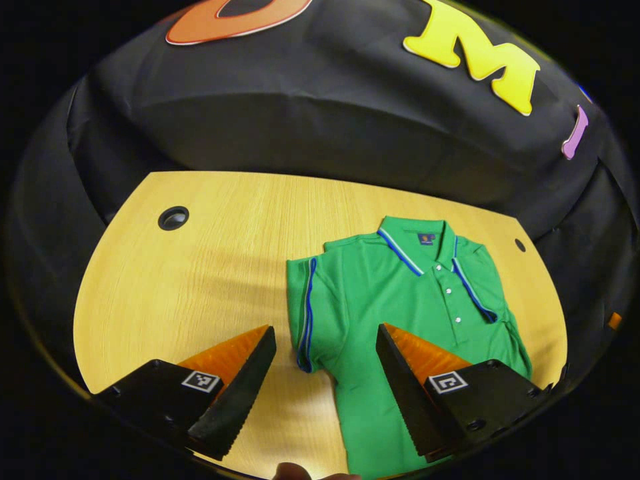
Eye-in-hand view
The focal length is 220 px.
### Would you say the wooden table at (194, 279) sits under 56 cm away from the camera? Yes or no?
yes

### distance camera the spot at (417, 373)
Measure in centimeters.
7.3 cm

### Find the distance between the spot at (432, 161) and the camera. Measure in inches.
15.4 in

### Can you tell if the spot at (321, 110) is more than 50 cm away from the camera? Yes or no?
no

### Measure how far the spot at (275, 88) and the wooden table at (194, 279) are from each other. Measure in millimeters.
358 mm

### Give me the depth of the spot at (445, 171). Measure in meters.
0.416 m

